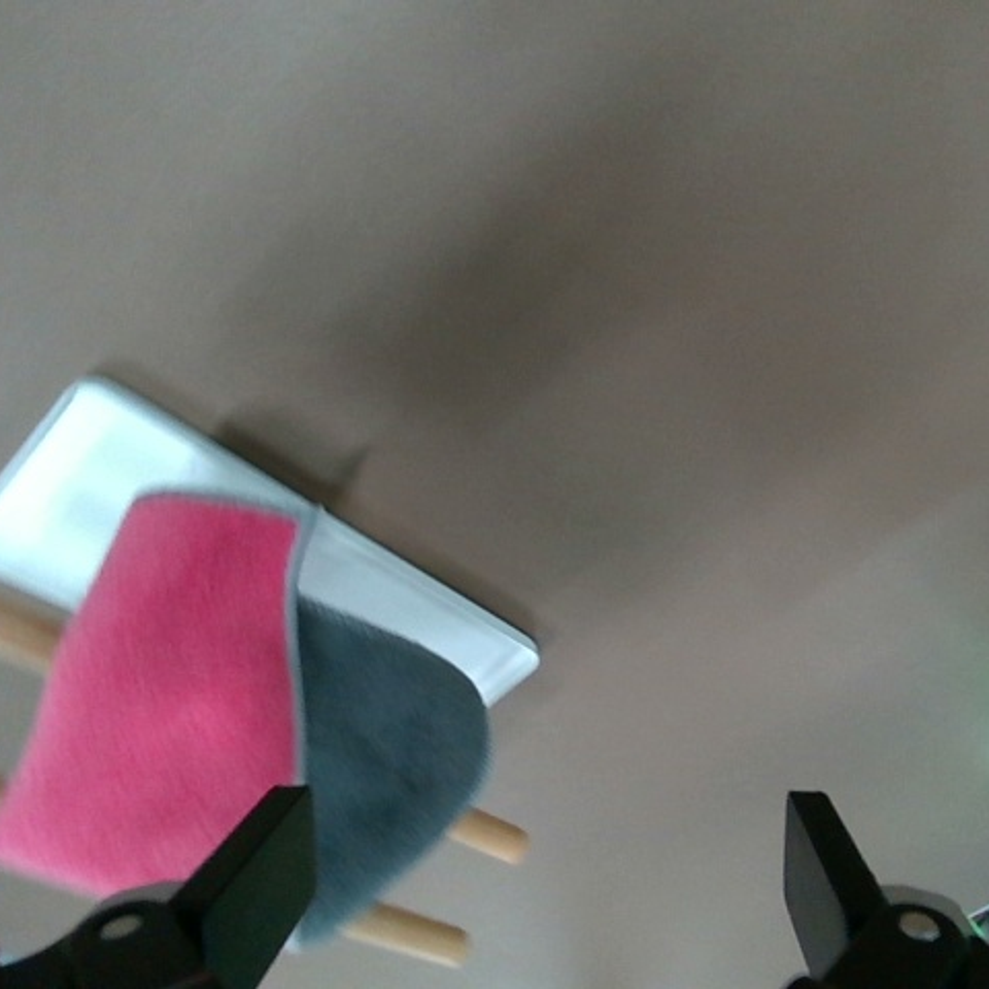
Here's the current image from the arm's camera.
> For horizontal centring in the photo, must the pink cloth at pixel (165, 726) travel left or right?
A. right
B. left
A
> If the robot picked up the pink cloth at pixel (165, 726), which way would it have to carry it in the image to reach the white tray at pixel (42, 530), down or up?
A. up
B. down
A
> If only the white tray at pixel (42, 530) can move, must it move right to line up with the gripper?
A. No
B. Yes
B
